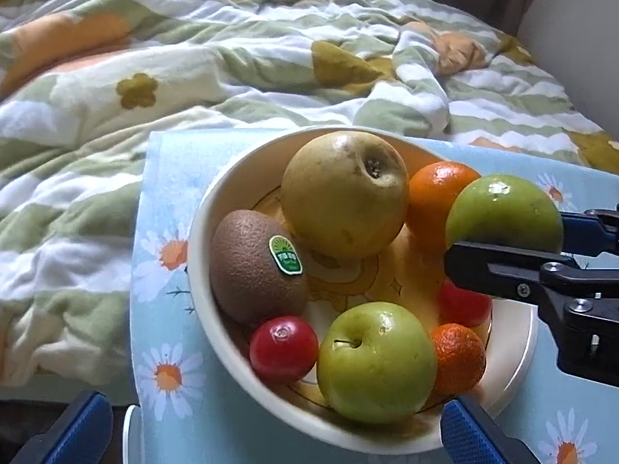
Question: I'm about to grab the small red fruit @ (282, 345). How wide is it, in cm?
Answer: 2.9

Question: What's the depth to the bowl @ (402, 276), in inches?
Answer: 8.8

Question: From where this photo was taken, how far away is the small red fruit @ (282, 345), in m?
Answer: 0.160

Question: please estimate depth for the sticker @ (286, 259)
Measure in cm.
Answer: 18.0

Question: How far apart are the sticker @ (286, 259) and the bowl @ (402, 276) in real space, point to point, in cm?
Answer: 8.3

